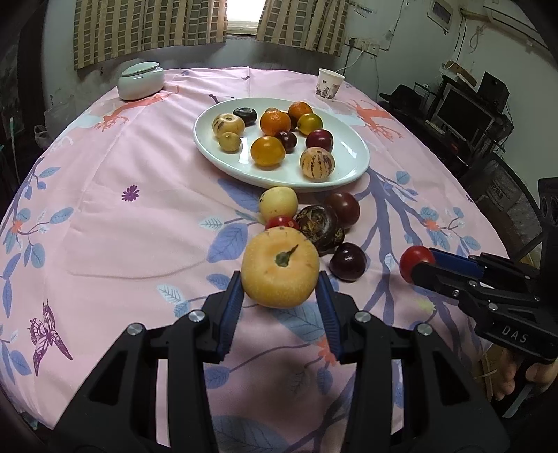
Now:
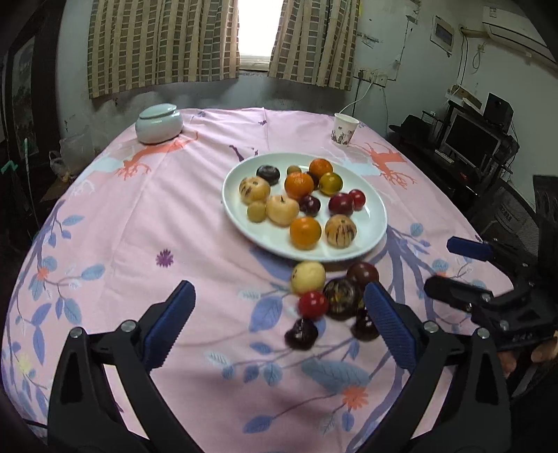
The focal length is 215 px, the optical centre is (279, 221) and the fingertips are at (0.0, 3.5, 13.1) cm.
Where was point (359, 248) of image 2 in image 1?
[338, 182]
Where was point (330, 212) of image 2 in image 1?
[307, 147]
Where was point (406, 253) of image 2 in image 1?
[391, 196]
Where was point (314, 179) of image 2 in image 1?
[292, 119]
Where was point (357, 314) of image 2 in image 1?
[334, 246]
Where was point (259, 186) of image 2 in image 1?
[232, 122]
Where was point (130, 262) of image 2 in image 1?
[97, 200]
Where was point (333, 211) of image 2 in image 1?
[310, 146]
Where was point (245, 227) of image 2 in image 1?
[214, 157]
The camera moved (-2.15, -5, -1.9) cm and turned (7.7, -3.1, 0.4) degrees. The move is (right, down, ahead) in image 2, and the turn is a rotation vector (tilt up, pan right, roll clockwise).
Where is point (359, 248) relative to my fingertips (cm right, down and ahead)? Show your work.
In image 1: (338, 182)
Lens distortion: too large to triangulate
Depth ≈ 26.7 cm
Right of the camera ≈ 10.6 cm
Down from the camera ≈ 3.7 cm
Offset = (right, down, depth) - fingertips = (10.6, 3.7, 26.7) - (0.0, 3.5, 13.1) = (10.6, 0.2, 13.6) cm
Between the fingers? no
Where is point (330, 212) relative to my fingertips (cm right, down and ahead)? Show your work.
In image 1: (307, 147)
Lens distortion: too large to triangulate
Depth ≈ 33.4 cm
Right of the camera ≈ 8.1 cm
Down from the camera ≈ -1.4 cm
Offset = (right, down, depth) - fingertips = (8.1, -1.4, 33.4) - (0.0, 3.5, 13.1) = (8.1, -4.9, 20.3) cm
Between the fingers? no
